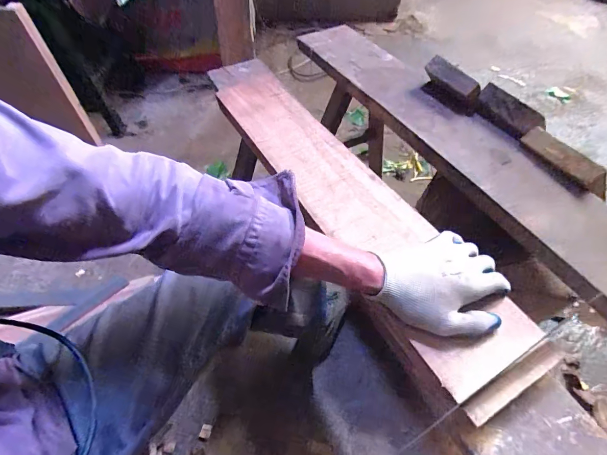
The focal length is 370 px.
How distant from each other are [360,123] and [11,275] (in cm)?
129.0

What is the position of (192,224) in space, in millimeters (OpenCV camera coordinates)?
(-101, -3, 333)

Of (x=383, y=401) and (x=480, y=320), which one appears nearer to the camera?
(x=480, y=320)

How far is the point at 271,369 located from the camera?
2.789 feet

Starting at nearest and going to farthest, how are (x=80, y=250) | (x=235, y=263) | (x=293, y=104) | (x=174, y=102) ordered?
(x=80, y=250) < (x=235, y=263) < (x=293, y=104) < (x=174, y=102)

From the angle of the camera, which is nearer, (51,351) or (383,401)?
(51,351)

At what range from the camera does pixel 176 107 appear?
1.565m

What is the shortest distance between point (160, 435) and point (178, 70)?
1.341 meters

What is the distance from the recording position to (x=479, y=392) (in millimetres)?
364

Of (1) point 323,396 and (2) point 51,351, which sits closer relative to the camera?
(2) point 51,351

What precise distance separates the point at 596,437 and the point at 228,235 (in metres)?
0.421

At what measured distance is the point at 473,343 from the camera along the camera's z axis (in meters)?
0.393

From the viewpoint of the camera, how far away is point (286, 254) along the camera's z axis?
0.355 metres

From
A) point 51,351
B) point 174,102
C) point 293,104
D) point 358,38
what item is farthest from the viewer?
point 174,102

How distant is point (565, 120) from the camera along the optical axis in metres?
1.557

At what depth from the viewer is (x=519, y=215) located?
564 mm

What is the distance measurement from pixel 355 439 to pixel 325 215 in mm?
544

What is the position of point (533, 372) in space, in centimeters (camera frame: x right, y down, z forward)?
(23.5, 14.8, 37.5)

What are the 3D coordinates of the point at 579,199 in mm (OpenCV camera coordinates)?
(440, -45, 584)

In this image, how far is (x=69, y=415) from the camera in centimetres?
40.6

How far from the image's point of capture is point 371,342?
2.834 feet

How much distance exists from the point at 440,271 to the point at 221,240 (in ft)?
0.786

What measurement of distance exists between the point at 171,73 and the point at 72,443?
4.808 ft
